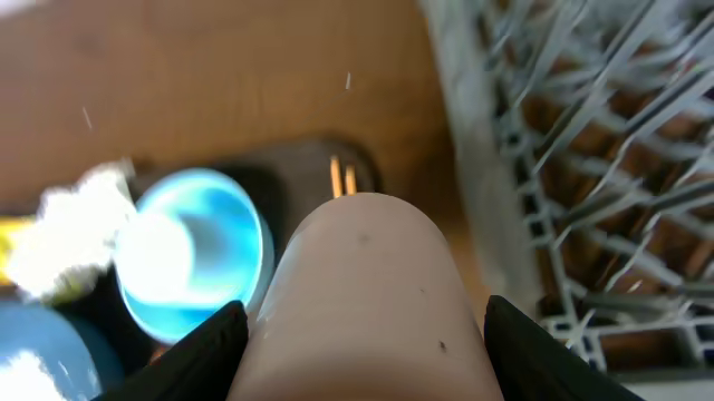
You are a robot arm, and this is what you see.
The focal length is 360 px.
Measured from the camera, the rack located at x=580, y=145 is 25.8 centimeters away.
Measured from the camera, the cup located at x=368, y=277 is 8.5 centimeters away.
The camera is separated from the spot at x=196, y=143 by 34.4 centimeters.
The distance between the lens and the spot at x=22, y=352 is 32.3 centimeters.
